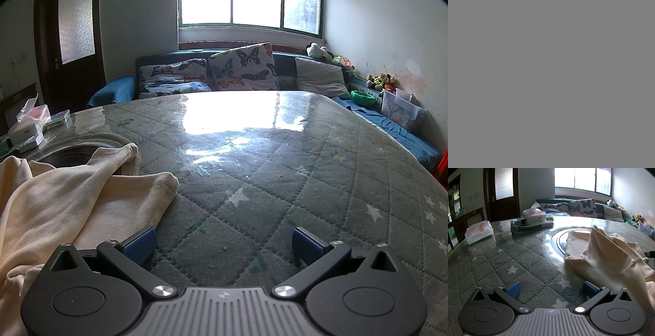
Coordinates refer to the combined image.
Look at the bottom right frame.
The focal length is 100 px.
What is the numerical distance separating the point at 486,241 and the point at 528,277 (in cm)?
25.3

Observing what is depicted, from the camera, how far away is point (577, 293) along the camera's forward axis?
0.144 meters

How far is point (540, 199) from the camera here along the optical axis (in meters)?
1.768

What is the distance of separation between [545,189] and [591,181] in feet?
5.684

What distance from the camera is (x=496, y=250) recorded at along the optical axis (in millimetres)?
248

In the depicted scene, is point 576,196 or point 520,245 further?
point 576,196

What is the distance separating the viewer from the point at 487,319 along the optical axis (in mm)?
41

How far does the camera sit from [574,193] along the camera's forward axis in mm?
2215

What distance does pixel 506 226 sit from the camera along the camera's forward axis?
1.348 ft

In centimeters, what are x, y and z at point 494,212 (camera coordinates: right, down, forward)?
(-148.1, -119.7, 192.5)

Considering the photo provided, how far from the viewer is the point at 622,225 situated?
52.6 cm

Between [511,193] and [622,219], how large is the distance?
9.394ft

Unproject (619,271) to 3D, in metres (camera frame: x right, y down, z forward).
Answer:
(0.128, 0.024, 0.150)

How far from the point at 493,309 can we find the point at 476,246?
0.327 meters

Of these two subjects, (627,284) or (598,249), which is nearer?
(627,284)

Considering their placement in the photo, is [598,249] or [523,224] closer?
[598,249]

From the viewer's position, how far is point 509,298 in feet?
0.238
